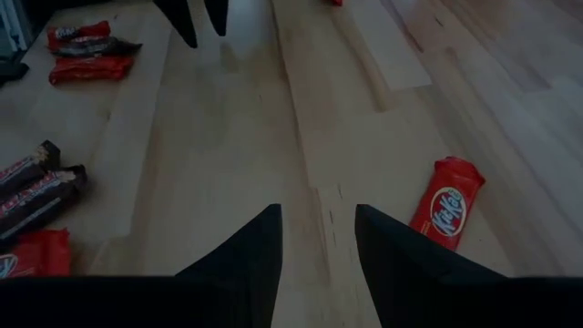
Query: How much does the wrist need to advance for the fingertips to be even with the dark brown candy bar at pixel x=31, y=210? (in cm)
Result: Approx. 9.7 cm.
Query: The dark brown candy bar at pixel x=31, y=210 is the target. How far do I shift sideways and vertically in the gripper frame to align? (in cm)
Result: The gripper should go 20.7 cm left and 5.2 cm down.
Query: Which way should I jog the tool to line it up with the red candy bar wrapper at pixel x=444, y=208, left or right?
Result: Hmm, right.
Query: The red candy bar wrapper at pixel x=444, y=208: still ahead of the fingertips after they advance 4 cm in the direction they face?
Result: Yes.
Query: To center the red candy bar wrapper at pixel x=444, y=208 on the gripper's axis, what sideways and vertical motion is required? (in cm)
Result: You'd move 8.8 cm right and 3.9 cm down.
